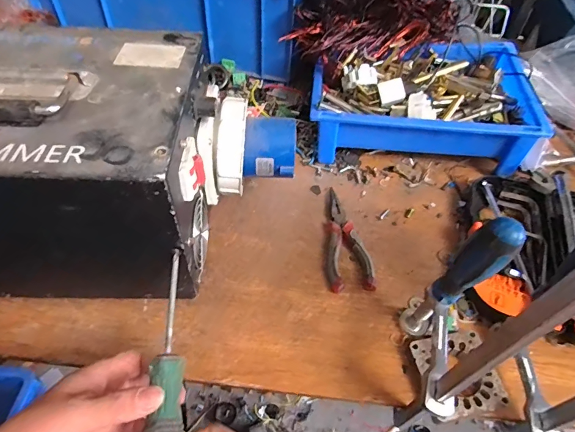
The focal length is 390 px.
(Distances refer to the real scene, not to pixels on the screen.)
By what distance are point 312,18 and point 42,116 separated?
425 millimetres

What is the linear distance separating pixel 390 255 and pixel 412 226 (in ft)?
0.19

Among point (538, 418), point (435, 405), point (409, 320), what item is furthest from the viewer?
point (409, 320)

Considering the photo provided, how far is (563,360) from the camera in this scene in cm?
40.5

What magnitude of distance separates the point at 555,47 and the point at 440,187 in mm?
374

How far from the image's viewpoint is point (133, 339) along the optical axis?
41.0 cm

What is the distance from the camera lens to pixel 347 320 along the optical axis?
42.4 cm

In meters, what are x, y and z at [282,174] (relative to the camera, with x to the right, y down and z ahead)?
(-0.005, -0.046, 0.424)

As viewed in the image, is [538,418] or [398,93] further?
[398,93]

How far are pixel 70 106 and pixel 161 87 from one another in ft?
0.24

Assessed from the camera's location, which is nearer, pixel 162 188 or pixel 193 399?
pixel 162 188

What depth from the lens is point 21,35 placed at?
0.38m

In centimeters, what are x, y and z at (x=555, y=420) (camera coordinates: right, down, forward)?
(22.3, 16.9, 32.1)

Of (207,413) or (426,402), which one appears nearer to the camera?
(426,402)

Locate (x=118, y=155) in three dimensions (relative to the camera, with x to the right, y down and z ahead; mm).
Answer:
(-121, -43, 280)

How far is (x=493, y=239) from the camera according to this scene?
273 millimetres

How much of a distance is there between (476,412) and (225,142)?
1.146 ft

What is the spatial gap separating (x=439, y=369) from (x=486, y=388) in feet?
0.33

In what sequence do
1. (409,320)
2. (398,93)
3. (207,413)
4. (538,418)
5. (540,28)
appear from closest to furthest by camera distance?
(538,418) → (409,320) → (398,93) → (540,28) → (207,413)

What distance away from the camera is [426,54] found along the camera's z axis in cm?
61.3

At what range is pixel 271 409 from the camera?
1.02 m

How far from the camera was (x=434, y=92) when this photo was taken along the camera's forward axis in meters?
0.55

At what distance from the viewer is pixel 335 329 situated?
1.368ft
